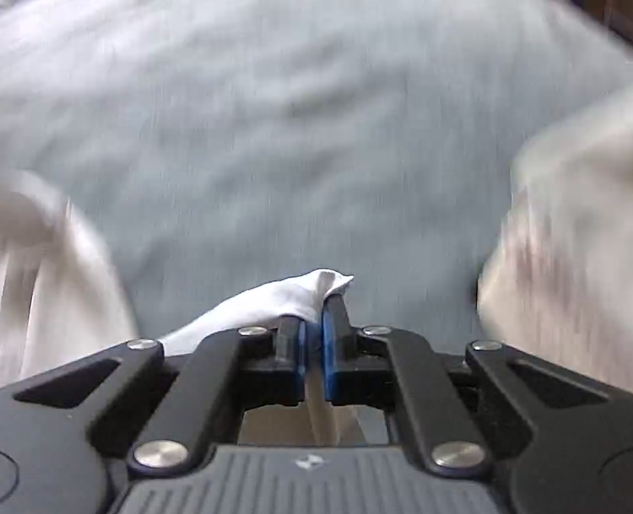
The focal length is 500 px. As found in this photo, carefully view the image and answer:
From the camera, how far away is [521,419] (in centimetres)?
7.0

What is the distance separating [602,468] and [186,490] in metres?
0.06

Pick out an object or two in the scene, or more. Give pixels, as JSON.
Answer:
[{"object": "white shirt", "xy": [294, 295]}, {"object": "grey bed cover", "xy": [246, 96]}]

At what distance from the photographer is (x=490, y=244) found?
1.426ft

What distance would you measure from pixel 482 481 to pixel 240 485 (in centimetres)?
3.1

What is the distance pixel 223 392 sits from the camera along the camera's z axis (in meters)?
0.08

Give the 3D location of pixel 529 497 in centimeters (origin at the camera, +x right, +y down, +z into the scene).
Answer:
(2.6, 3.0, 5.4)

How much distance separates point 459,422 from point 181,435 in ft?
0.13

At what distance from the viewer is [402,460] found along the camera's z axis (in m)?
0.06

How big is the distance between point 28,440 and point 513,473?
0.07m

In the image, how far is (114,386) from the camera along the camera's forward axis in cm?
7.8

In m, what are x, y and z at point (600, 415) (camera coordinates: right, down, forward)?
(0.044, 0.025, 0.066)

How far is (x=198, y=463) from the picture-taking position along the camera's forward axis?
0.06 m

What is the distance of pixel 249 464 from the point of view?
0.06 metres

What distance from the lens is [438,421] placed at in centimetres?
7.1
